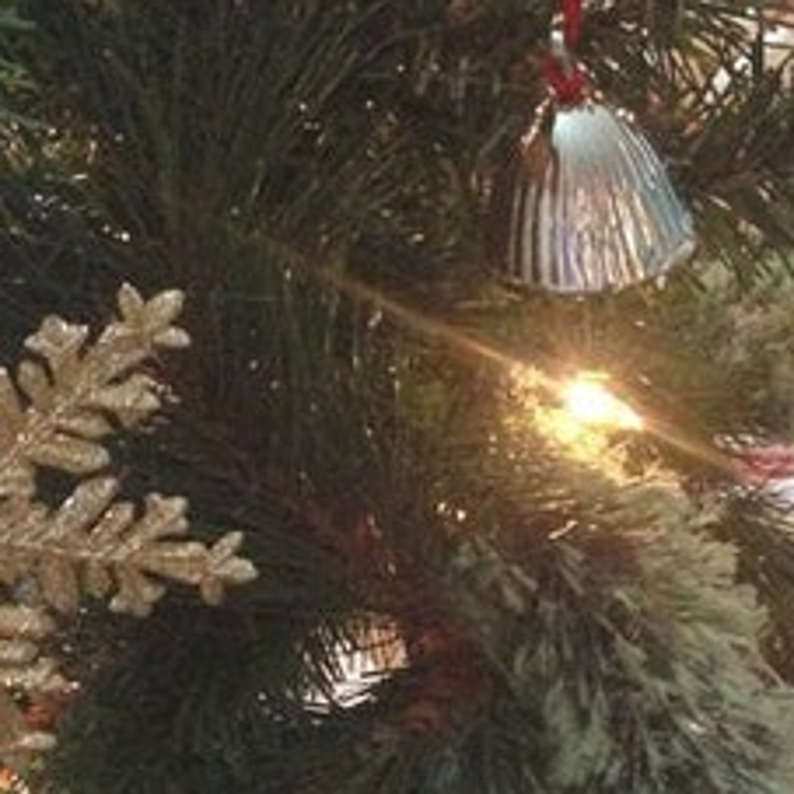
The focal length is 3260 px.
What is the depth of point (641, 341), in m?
0.788
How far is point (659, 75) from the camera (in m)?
0.739
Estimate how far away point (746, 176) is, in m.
0.738
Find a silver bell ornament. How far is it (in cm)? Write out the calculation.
Location: (592, 204)
Edge pixels: (554, 99), (617, 288)
Span in the image = √((617 - 554)² + (288 - 99)²) = 199 px
Physical span ≈ 4.2 cm
Distance = focal length · physical span / span in the image = 3260 · 4.2 / 199 = 68.8 cm
